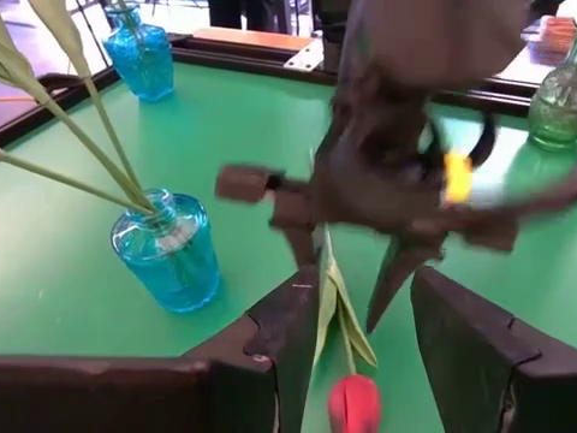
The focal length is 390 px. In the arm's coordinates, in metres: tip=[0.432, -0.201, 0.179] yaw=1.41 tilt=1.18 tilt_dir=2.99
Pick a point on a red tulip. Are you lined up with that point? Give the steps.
Red tulip: at (355, 396)
Going straight down, the gripper lands: below the image
Gap right in the image: about 0.008 m
Gap up in the image: about 0.029 m
Image right, in the arm's axes = (cos(yaw), sin(yaw)) = (cos(1.41), sin(1.41)) = (0.160, 0.987)
Image up, in the arm's axes = (-sin(yaw), cos(yaw)) = (-0.987, 0.160)
Move = gap right * image right + gap up * image up = 0.008 * (0.160, 0.987) + 0.029 * (-0.987, 0.160) = (-0.027, 0.013) m
Goal = tip + move = (0.432, -0.201) + (-0.027, 0.013) = (0.405, -0.188) m
Distance to move = sqrt((-0.027)^2 + 0.013^2) = 0.030 m
Lined up (within 0.02 m)? 0.030 >= 0.02, so no
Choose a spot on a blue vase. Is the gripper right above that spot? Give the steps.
Blue vase: at (162, 241)
Going straight down, the gripper lands: below the image
Gap right in the image: about -0.125 m
Gap up in the image: about 0.126 m
Image right, in the arm's axes = (cos(yaw), sin(yaw)) = (cos(1.41), sin(1.41)) = (0.160, 0.987)
Image up, in the arm's axes = (-sin(yaw), cos(yaw)) = (-0.987, 0.160)
Move = gap right * image right + gap up * image up = -0.125 * (0.160, 0.987) + 0.126 * (-0.987, 0.160) = (-0.144, -0.103) m
Goal = tip + move = (0.432, -0.201) + (-0.144, -0.103) = (0.288, -0.304) m
Distance to move = sqrt((-0.144)^2 + (-0.103)^2) = 0.177 m
Lined up (within 0.02 m)? 0.177 >= 0.02, so no
